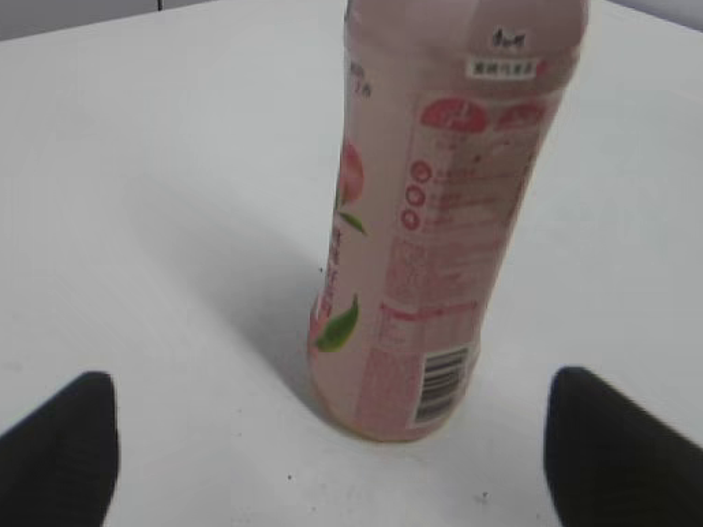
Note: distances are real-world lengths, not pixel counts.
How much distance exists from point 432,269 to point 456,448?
0.08 meters

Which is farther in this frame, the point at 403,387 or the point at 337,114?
the point at 337,114

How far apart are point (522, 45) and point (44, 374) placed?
0.19m

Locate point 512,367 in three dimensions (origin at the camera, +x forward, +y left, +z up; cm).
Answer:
(26.4, -6.1, -4.0)

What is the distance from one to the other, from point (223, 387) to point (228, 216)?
0.10m

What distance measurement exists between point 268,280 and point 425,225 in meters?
0.12

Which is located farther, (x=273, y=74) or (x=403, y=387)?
(x=273, y=74)

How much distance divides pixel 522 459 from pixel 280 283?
114 mm

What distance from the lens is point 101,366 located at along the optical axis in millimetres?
237

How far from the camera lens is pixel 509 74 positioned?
5.89 inches

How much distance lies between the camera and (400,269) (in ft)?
0.61

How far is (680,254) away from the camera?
1.107ft

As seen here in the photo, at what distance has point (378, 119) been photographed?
0.546ft

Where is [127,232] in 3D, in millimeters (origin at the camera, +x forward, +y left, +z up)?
(294, 99, 14)

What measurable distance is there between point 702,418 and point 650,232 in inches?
4.64

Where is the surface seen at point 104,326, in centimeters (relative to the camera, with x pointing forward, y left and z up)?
(25.1, 9.3, -2.4)

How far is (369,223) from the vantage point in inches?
7.24

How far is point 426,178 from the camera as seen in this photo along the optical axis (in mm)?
169

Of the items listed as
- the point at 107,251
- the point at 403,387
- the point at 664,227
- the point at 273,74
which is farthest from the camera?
the point at 273,74

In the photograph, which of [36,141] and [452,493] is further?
[36,141]

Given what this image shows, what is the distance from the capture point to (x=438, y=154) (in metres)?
0.16

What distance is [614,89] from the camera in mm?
478

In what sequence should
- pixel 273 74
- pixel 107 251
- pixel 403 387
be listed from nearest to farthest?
pixel 403 387, pixel 107 251, pixel 273 74
